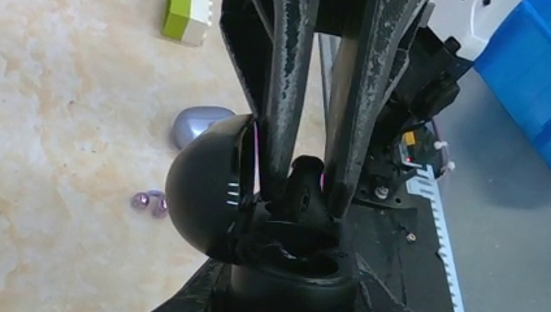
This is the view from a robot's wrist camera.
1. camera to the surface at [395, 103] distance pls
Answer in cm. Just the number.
54.7
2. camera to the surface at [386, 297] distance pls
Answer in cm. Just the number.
10.4
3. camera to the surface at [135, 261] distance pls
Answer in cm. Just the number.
41.9
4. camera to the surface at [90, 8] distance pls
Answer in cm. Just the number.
56.1
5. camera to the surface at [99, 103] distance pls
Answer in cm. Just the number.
49.4
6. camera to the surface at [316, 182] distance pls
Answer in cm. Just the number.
13.1
